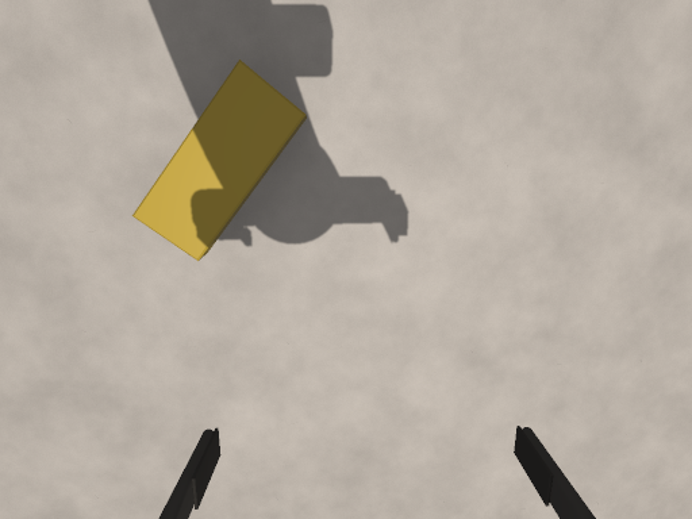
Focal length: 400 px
Along the camera's viewing axis, the block seen at (220,162) is 10.7 inches out.
Along the camera's viewing axis, point (289,179) is 12.0 inches out.
Along the camera's viewing axis, point (671,396) is 15.1 inches out.
Along the camera's viewing axis, point (625,10) is 11.5 inches out.
